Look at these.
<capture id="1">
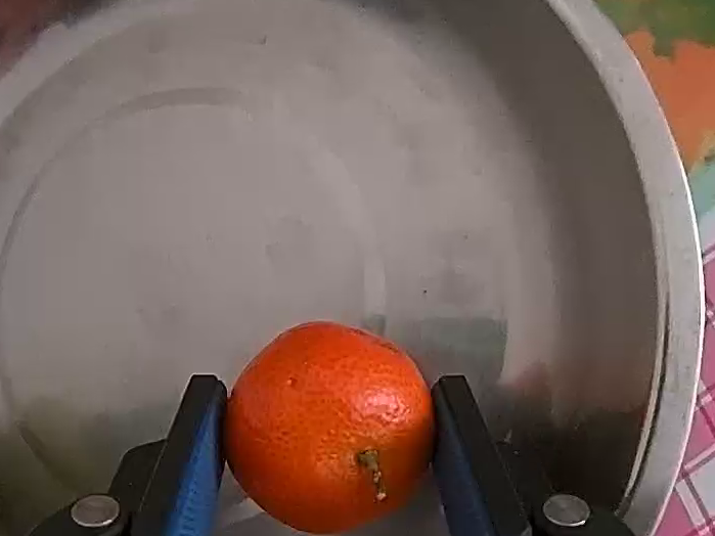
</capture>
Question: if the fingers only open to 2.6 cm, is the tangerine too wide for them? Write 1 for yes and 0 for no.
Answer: 1

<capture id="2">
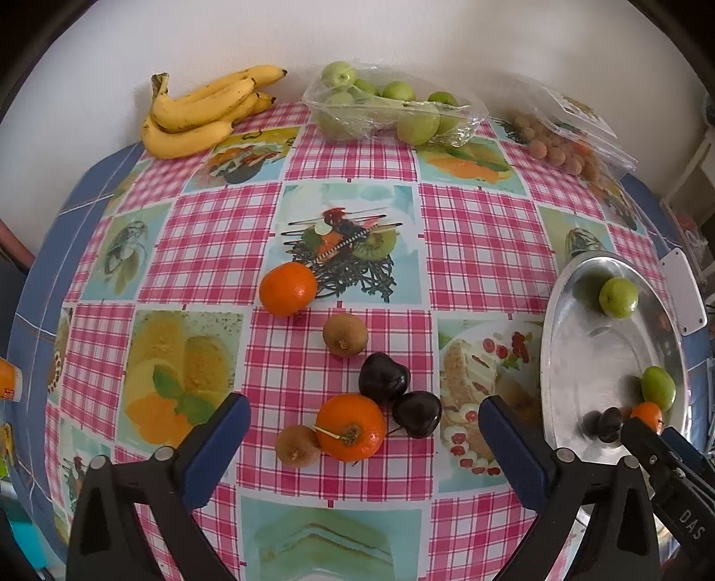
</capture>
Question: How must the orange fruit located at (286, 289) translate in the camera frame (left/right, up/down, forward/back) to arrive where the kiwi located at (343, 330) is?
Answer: right: 3 cm / down: 2 cm / back: 0 cm

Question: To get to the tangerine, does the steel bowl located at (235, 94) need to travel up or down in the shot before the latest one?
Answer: down

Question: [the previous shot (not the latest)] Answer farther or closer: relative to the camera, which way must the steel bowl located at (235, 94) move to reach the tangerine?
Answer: closer

